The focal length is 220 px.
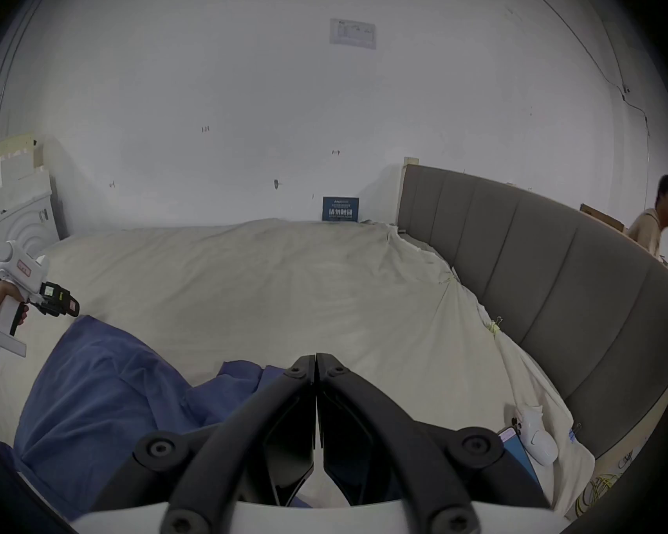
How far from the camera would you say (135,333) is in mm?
319

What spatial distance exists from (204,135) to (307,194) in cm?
57.8

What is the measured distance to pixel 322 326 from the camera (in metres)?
0.414

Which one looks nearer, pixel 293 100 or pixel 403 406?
pixel 403 406

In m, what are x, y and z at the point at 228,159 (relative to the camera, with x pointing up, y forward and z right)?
(0.492, 0.863, -0.481)

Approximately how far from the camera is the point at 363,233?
33.87 inches

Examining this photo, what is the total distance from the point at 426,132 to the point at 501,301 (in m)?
0.921

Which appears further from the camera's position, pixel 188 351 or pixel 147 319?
pixel 147 319

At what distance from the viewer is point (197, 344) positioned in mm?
340

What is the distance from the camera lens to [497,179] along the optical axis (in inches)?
43.39

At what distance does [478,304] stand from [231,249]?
734 millimetres

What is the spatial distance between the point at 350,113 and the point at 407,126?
0.964 ft

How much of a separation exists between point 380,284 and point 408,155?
30.82 inches

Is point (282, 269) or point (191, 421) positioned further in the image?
point (282, 269)

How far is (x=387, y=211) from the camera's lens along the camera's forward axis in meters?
1.106

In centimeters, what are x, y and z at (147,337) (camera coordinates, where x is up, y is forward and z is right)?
(-14.3, 32.0, -36.2)

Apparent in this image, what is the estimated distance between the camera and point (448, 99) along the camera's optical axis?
84.9 centimetres

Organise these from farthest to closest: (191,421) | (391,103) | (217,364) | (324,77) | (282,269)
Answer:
(391,103) > (324,77) > (282,269) > (217,364) > (191,421)

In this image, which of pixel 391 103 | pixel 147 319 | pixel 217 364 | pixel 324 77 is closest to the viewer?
pixel 217 364

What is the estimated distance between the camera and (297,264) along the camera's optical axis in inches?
24.47

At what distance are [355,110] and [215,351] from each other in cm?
104.9

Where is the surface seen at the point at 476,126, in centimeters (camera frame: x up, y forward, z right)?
(78.5, 92.9, 82.5)

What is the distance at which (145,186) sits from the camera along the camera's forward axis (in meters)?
0.820
